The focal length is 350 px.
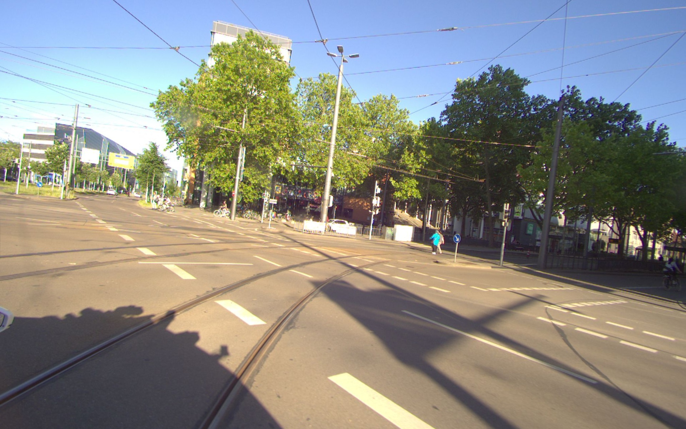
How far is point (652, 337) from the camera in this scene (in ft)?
23.9

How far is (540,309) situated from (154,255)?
981 cm

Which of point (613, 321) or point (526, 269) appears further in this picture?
point (526, 269)

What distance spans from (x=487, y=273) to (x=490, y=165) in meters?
28.9

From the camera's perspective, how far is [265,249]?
44.2ft

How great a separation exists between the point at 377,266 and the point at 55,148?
50.7 metres

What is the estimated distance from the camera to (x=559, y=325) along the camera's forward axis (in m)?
7.15

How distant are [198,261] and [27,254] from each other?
3294mm

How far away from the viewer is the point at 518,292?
1110 centimetres

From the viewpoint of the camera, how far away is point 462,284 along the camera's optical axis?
11106 mm

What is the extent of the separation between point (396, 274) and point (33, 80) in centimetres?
1635

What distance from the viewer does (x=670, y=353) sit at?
20.4 ft

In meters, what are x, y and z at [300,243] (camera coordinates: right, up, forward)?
(-2.24, -0.98, 18.02)

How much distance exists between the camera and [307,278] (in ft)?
27.4

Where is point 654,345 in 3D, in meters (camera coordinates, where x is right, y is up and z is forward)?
(5.75, -2.18, 6.55)

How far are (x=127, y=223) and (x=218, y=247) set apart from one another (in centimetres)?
827

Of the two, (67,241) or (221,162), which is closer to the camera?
(67,241)

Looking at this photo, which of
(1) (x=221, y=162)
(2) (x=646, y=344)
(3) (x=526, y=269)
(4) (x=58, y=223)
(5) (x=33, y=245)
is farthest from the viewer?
(1) (x=221, y=162)

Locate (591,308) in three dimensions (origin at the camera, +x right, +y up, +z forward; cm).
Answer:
(706, -231, 1005)

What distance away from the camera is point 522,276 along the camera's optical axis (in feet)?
54.3

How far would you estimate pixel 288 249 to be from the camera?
1461 cm

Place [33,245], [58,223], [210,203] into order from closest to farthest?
[33,245]
[58,223]
[210,203]
